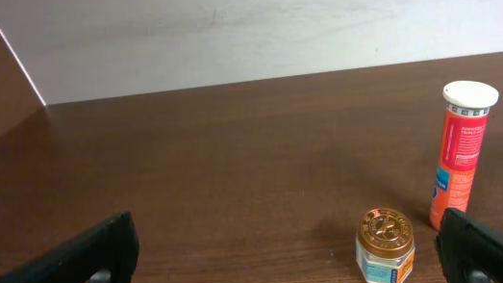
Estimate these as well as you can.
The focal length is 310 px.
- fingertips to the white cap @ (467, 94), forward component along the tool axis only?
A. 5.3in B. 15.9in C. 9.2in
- A
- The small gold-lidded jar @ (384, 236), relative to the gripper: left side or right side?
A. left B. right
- B
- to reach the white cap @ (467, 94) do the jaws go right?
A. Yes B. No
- A
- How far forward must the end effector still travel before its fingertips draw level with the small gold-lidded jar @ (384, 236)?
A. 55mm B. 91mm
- B
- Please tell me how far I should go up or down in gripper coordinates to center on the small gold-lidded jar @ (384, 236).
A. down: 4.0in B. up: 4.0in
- A
